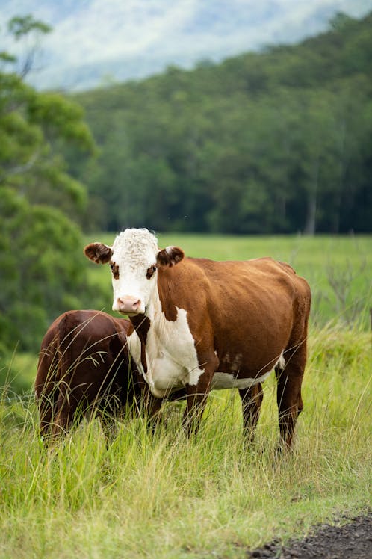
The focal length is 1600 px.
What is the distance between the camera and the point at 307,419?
15781 millimetres

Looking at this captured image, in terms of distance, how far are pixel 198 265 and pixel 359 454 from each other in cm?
219

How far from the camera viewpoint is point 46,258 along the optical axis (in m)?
52.5

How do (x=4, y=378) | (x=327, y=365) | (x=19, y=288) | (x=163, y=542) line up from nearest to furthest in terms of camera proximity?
(x=163, y=542), (x=327, y=365), (x=4, y=378), (x=19, y=288)

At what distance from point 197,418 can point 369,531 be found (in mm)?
2349

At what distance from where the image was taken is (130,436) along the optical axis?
40.9 feet

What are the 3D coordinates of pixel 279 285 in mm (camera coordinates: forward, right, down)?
(14914, 869, 59)

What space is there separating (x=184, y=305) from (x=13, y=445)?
173 cm

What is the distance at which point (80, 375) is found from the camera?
43.9 ft

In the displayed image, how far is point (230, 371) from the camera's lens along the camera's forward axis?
13.6m

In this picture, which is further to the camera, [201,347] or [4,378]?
[4,378]

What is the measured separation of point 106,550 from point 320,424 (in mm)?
5863

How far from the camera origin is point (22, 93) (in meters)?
53.3

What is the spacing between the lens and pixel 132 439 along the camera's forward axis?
39.4 feet

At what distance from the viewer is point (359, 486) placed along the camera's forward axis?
12.5 meters

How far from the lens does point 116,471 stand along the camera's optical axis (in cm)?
1153

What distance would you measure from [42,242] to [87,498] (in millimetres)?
43705

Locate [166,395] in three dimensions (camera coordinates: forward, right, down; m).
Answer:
(13.12, -0.16, 0.95)

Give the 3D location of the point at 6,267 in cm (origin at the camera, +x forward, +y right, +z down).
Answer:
(5231, -589, -38)

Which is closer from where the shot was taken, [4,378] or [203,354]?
[203,354]

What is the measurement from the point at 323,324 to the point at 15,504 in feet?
39.6

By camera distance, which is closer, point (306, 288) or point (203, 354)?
point (203, 354)

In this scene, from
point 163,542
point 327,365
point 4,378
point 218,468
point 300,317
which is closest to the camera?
point 163,542
